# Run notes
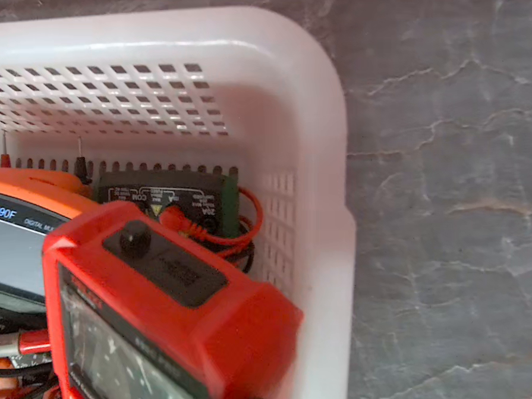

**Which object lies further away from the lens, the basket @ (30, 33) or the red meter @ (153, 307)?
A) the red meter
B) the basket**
B) the basket

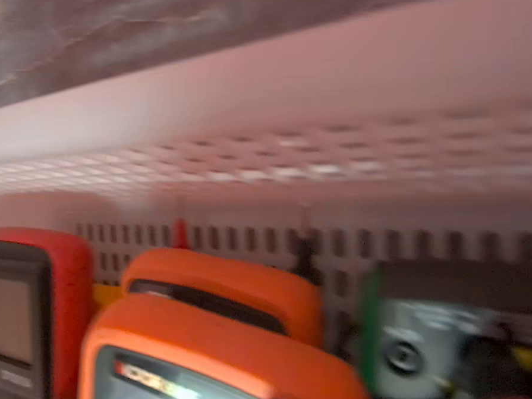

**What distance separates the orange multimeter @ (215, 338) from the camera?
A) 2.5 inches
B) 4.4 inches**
B) 4.4 inches

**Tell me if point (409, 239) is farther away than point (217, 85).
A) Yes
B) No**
A) Yes

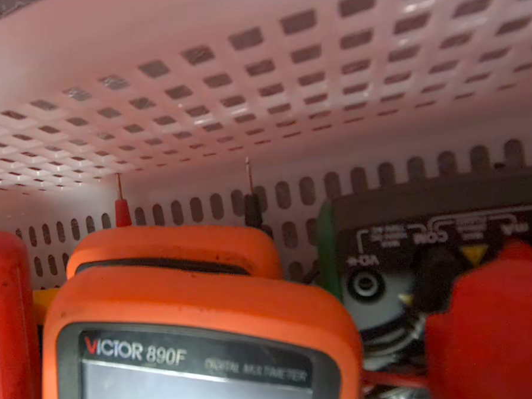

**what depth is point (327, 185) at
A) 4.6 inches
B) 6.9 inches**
B) 6.9 inches

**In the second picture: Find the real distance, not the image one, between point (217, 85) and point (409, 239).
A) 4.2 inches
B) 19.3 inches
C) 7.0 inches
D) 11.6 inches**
A) 4.2 inches

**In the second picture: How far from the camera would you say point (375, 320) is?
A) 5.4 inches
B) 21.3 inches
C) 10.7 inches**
A) 5.4 inches

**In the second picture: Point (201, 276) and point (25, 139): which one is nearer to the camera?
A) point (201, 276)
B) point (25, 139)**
B) point (25, 139)

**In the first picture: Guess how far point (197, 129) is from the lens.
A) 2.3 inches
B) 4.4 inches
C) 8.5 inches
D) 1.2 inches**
C) 8.5 inches

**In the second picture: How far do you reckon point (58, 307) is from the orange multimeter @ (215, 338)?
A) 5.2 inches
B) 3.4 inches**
B) 3.4 inches

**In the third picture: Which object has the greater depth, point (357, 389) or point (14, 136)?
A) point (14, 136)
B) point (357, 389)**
A) point (14, 136)

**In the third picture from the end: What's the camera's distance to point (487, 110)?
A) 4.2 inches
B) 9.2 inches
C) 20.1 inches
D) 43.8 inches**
B) 9.2 inches

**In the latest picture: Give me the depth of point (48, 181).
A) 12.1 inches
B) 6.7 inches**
B) 6.7 inches

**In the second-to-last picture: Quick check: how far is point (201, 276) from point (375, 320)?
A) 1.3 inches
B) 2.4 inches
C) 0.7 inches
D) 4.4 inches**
B) 2.4 inches

